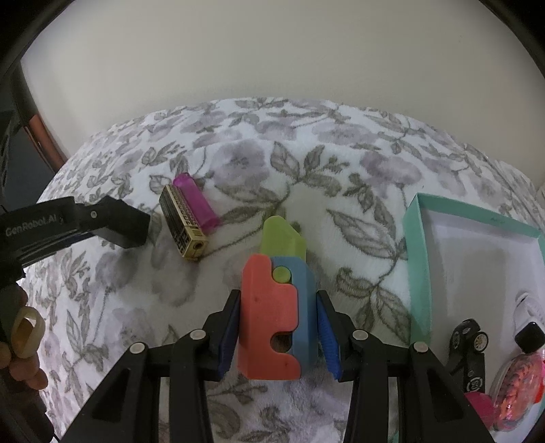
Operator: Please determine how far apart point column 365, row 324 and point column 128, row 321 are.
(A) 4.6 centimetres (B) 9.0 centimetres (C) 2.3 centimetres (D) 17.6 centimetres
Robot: (D) 17.6 centimetres
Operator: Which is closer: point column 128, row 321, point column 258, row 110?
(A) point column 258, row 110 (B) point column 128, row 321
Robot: (B) point column 128, row 321
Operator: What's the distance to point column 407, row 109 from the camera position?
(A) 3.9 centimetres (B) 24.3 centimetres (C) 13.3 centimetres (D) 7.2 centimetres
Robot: (B) 24.3 centimetres
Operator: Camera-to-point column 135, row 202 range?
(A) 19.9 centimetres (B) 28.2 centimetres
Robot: (A) 19.9 centimetres
